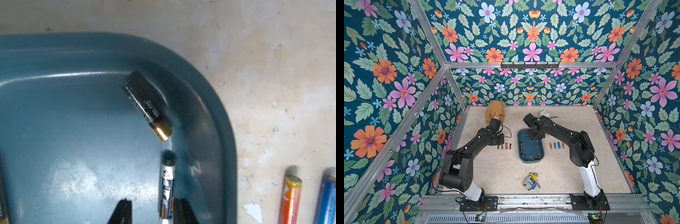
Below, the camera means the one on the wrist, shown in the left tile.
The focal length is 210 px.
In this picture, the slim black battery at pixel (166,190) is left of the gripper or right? Right.
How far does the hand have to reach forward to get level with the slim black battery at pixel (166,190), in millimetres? Around 42 millimetres to go.
